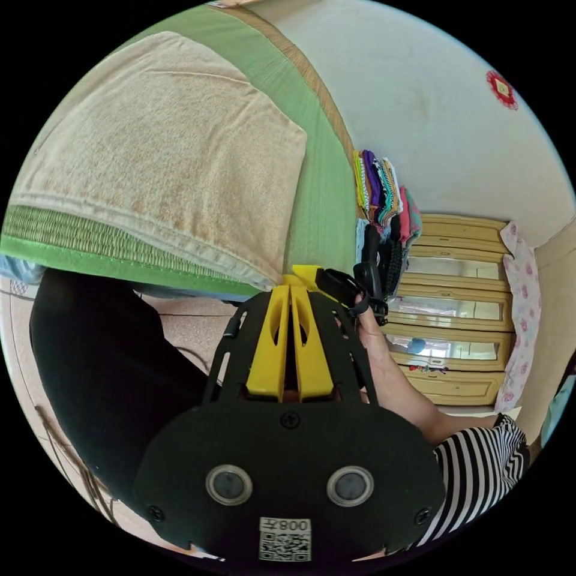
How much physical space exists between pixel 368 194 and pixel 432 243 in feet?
4.429

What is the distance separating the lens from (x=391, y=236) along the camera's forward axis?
4.505 feet

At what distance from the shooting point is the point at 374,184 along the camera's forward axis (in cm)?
97.2

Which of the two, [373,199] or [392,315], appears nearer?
[373,199]

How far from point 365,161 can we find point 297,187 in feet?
3.373

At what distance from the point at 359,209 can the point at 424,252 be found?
4.343 feet

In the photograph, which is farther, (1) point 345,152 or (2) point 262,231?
(1) point 345,152

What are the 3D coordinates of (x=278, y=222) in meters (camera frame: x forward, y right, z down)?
(0.343, -0.028, -0.153)

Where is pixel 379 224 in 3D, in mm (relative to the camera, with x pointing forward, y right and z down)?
(1256, 747, -593)

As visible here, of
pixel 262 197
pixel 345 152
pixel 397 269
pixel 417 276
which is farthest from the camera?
pixel 417 276

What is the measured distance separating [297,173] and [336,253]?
1.264ft

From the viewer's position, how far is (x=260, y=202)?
298mm

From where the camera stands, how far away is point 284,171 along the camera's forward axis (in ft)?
1.102

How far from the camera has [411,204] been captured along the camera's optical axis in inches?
48.16

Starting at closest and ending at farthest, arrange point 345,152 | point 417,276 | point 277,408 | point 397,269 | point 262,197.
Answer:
point 277,408
point 262,197
point 345,152
point 397,269
point 417,276

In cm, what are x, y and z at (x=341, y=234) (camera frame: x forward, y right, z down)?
(74.3, 23.4, -27.6)

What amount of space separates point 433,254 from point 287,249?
7.191 ft

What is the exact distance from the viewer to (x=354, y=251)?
0.952 meters

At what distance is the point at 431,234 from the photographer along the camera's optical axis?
1.621 m

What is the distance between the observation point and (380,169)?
0.927 metres

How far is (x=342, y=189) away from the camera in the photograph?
748 mm

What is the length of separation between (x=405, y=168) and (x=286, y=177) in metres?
1.508

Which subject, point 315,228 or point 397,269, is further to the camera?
point 397,269
